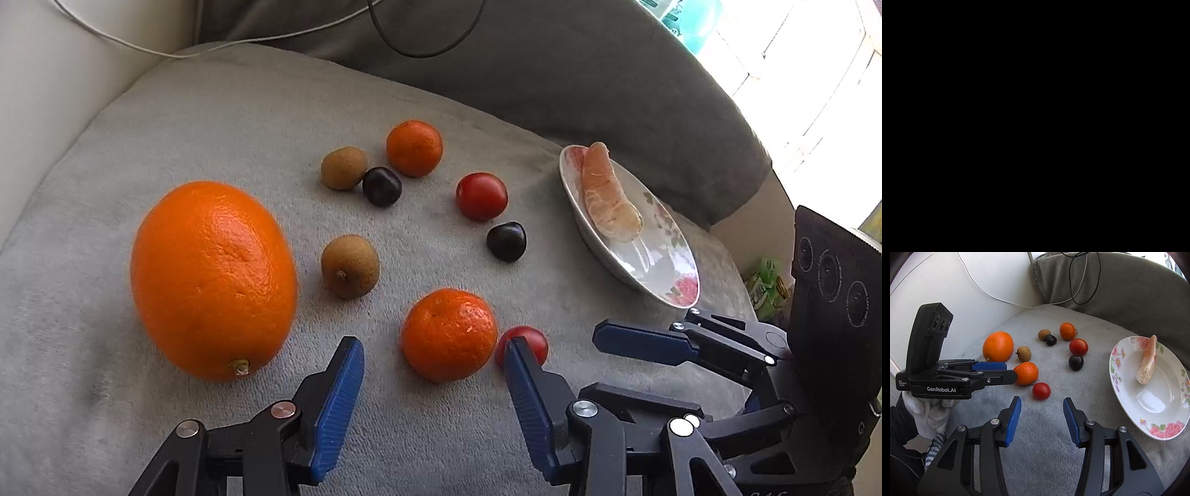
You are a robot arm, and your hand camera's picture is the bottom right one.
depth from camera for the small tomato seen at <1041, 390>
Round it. Roughly 15 centimetres from the viewpoint.
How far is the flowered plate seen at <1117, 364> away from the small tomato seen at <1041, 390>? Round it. They're about 11 centimetres apart.
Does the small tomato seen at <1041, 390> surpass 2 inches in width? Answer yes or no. no
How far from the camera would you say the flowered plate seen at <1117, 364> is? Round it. Looks like 14 centimetres.
